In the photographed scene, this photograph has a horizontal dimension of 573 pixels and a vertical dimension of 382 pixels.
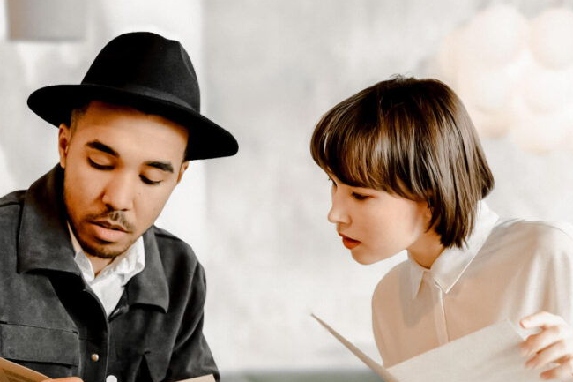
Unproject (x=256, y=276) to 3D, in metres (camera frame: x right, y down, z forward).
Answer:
(-0.11, 0.32, 3.27)

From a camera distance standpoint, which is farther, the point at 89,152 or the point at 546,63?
the point at 546,63

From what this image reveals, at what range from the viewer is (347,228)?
1.63 meters

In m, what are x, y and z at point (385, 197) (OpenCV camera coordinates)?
(0.18, 0.01, 1.60)

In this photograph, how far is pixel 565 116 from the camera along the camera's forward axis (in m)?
3.08

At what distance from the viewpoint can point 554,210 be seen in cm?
308

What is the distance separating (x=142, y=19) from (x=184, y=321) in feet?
5.73

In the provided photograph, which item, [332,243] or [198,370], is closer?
[198,370]

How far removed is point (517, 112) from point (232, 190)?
1066mm

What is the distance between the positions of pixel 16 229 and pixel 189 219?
1.62 meters

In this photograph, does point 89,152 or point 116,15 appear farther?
point 116,15

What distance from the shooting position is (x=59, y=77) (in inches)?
131

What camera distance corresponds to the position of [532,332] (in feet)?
4.41

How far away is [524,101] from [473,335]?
201 centimetres

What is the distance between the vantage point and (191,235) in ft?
10.8

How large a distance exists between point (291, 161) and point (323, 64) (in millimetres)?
370

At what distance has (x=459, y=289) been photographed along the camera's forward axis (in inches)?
66.9

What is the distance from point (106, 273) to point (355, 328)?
1.59 m

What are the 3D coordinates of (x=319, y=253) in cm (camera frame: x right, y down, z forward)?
(12, 23, 323)

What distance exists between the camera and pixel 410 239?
5.39ft

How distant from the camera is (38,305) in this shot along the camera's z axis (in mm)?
1645
